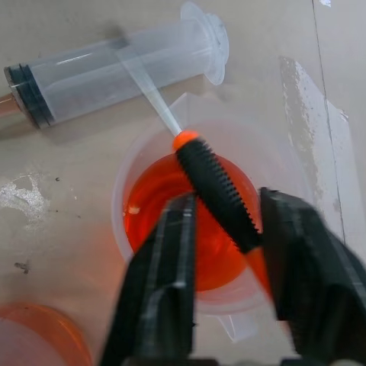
further back: the spot at <10, 269> or the thin screwdriver at pixel <218, 190> = the spot at <10, 269>
camera proximity the spot at <159, 264> vs the spot at <70, 60> = the spot at <159, 264>
camera range to the spot at <216, 195> = 4.1in
depth of the spot at <275, 40> = 9.1in
the spot at <41, 214> depth value = 6.7in
camera-to-spot at <313, 222> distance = 2.9in
